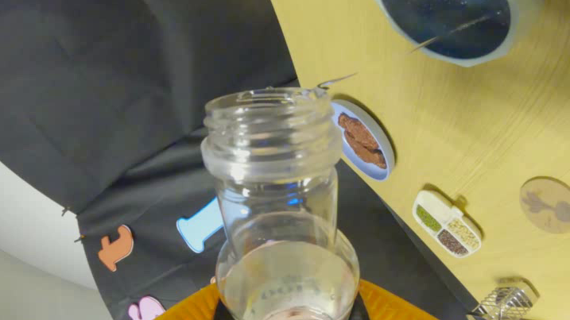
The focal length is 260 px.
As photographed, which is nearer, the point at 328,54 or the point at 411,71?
the point at 411,71

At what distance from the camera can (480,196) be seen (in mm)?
292

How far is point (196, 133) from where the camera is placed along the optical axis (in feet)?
4.035

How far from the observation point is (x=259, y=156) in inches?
3.10

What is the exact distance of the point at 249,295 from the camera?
0.310 feet

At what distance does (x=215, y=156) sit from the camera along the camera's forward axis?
0.272ft

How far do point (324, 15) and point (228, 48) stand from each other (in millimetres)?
709

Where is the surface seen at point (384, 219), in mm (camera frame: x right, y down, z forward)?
(302, 205, 733)

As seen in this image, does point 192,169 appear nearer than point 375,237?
No

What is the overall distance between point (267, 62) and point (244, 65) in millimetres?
106

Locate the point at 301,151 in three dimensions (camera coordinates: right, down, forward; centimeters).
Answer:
(0.5, -0.3, 8.0)

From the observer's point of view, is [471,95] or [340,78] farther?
[340,78]

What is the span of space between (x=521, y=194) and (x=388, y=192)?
1.223ft

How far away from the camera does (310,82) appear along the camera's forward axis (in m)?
0.607

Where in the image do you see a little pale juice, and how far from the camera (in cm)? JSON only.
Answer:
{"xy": [290, 296], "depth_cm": 9.3}

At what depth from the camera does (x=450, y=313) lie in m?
0.524

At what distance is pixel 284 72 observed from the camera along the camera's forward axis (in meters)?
1.164

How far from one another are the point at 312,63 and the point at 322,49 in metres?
0.075
